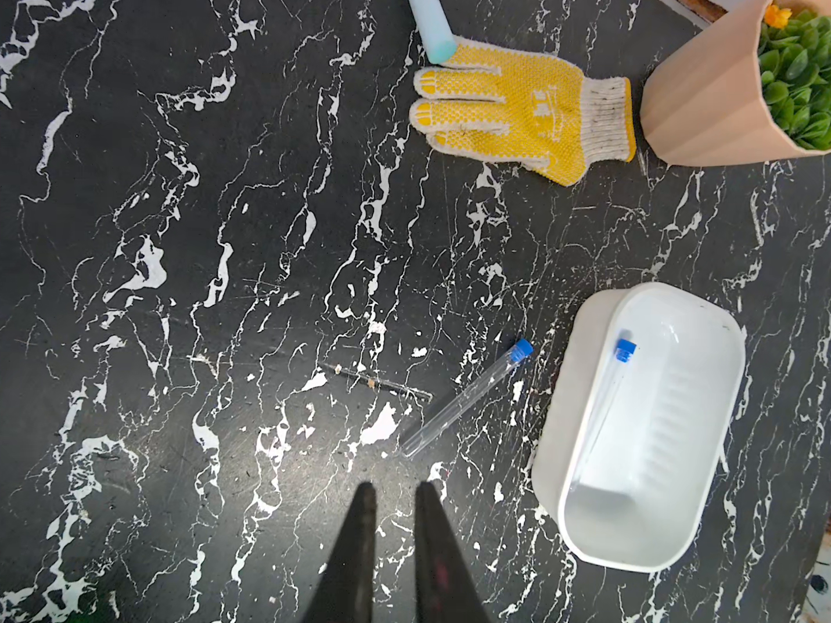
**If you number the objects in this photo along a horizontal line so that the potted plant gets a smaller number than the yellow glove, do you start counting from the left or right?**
right

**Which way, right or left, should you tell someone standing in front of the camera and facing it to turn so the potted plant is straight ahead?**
left

